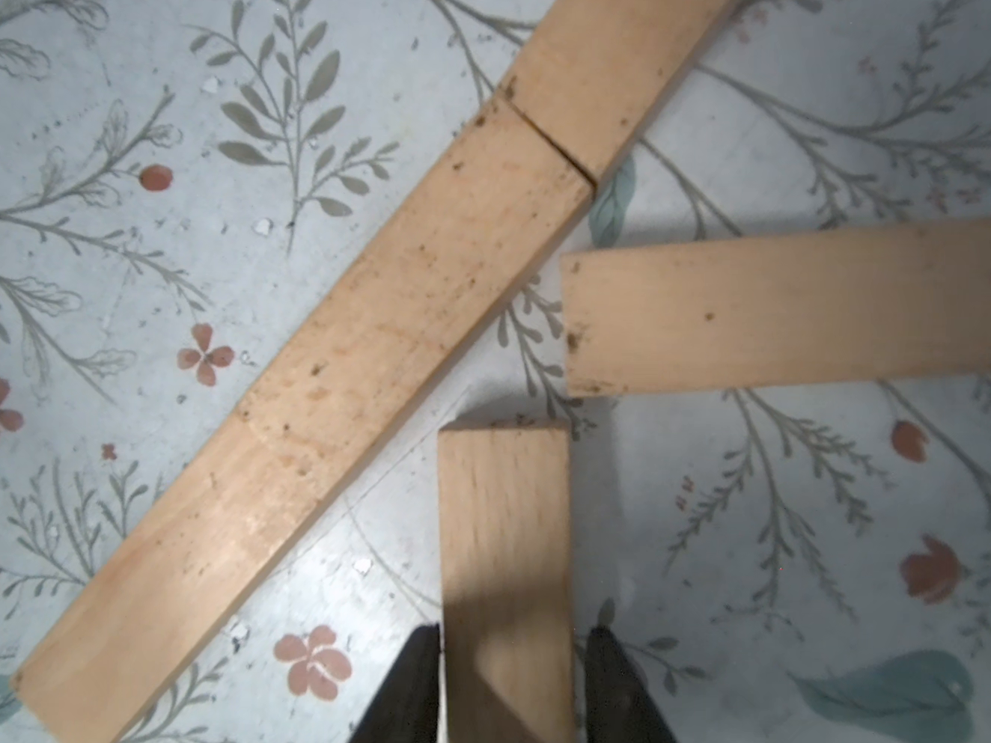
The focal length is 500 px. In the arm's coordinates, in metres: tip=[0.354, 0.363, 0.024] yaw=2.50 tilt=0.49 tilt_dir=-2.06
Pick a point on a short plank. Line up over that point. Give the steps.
Short plank: at (885, 301)
Where the gripper would land: (518, 657)
Gap right in the picture ≈ 0.063 m
Gap up in the picture ≈ 0.062 m
Picture right, in the arm's axes = (cos(yaw), sin(yaw)) = (cos(2.50), sin(2.50)) = (-0.801, 0.598)
Picture up, in the arm's axes = (-sin(yaw), cos(yaw)) = (-0.598, -0.801)
Move = gap right · picture right + gap up · picture up = 0.063 · (-0.801, 0.598) + 0.062 · (-0.598, -0.801) = (-0.088, -0.012) m
New position = tip + move = (0.354, 0.363) + (-0.088, -0.012) = (0.266, 0.351) m
Length of the move = √((-0.088)² + (-0.012)²) = 0.089 m
Lined up before moving (within 0.02 m)? 0.089 ≥ 0.02, so no
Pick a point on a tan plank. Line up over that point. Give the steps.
Tan plank: at (486, 218)
Where the gripper would land: (518, 657)
Gap right in the picture ≈ -0.006 m
Gap up in the picture ≈ 0.077 m
Picture right, in the arm's axes = (cos(yaw), sin(yaw)) = (cos(2.50), sin(2.50)) = (-0.801, 0.598)
Picture up, in the arm's axes = (-sin(yaw), cos(yaw)) = (-0.598, -0.801)
Move = gap right · picture right + gap up · picture up = -0.006 · (-0.801, 0.598) + 0.077 · (-0.598, -0.801) = (-0.041, -0.065) m
New position = tip + move = (0.354, 0.363) + (-0.041, -0.065) = (0.313, 0.298) m
Length of the move = √((-0.041)² + (-0.065)²) = 0.077 m
Lined up before moving (within 0.02 m)? 0.077 ≥ 0.02, so no
